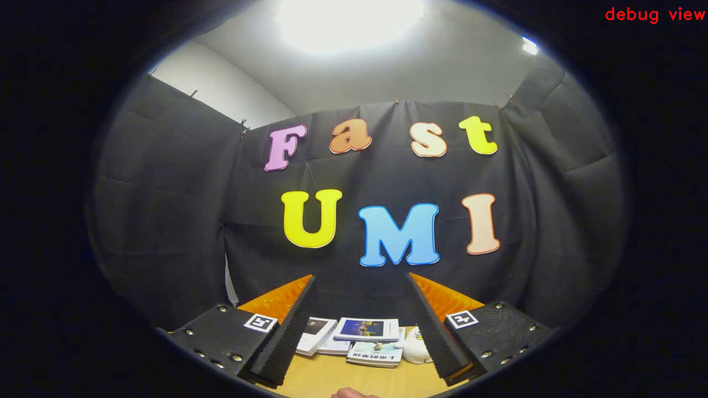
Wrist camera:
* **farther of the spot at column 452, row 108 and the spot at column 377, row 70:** the spot at column 377, row 70
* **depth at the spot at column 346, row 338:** 51cm
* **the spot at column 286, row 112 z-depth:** 198cm
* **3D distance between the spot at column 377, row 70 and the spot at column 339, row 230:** 188cm
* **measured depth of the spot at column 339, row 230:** 85cm
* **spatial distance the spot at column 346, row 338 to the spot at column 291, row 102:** 271cm
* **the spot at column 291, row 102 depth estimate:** 192cm
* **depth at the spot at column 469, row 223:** 73cm
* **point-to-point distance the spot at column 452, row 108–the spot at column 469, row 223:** 76cm
